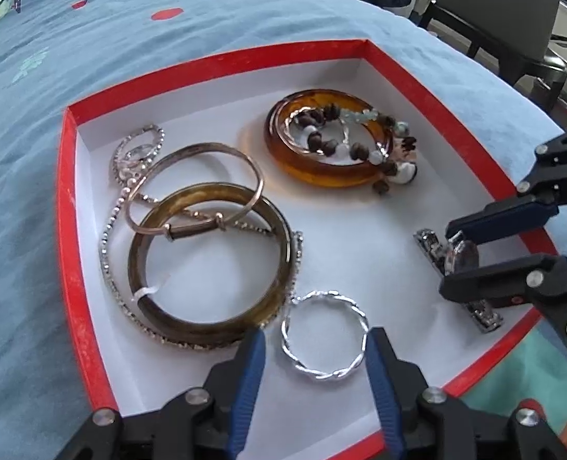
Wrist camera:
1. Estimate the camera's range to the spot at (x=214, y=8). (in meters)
0.325 meters.
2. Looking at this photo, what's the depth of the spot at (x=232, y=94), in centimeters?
19.4 centimeters.
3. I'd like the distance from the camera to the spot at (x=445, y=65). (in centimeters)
25.3 centimeters.
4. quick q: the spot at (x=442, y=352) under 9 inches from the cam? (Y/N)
Y.
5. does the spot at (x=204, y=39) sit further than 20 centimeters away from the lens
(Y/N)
Y.
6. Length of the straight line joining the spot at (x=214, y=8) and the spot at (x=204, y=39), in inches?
4.5 inches.
